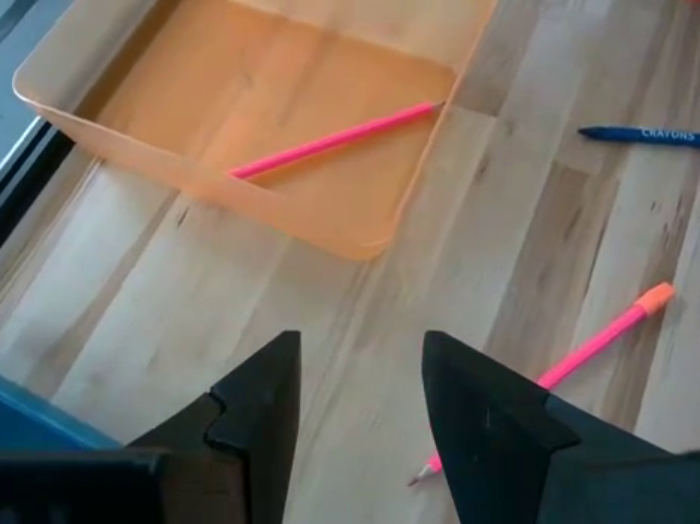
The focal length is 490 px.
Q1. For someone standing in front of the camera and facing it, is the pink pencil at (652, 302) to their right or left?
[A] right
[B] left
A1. B

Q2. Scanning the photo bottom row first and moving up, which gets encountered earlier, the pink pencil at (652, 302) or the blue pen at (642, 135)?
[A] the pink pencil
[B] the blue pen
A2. A

